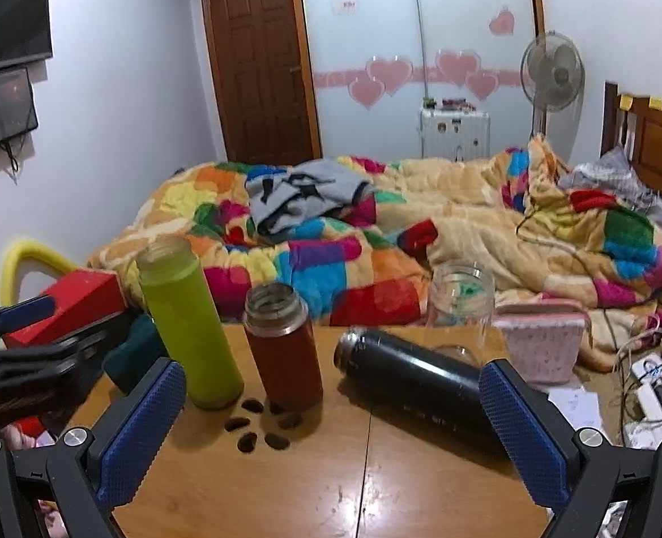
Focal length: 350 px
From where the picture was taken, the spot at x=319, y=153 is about 2.20 m away.
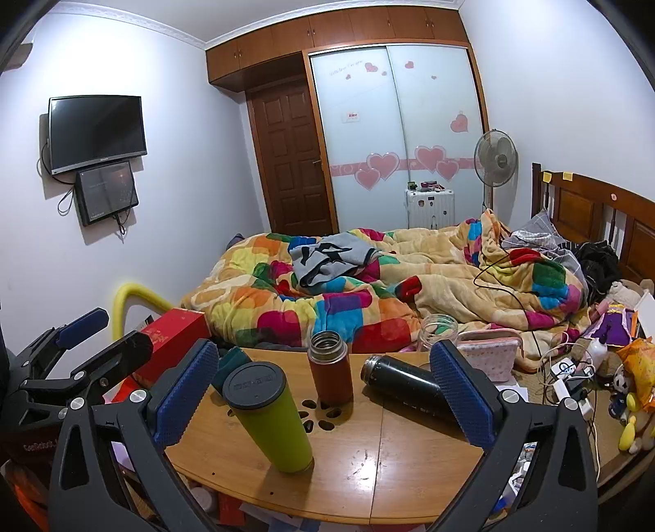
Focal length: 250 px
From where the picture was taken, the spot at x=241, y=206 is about 2.60 m away.
